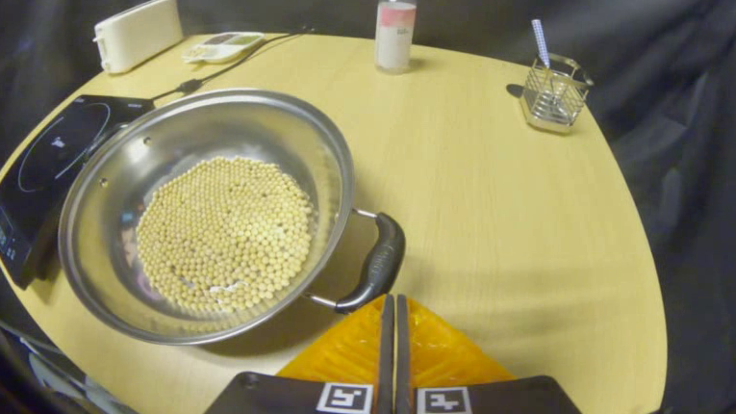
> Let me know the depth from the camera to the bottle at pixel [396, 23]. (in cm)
38.8 cm
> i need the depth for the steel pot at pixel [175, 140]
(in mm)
283 mm
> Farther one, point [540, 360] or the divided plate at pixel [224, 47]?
the divided plate at pixel [224, 47]
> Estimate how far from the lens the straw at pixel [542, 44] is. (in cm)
35.1 cm
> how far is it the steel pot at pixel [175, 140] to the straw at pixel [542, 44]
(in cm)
51.5 cm
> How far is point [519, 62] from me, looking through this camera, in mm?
536 mm
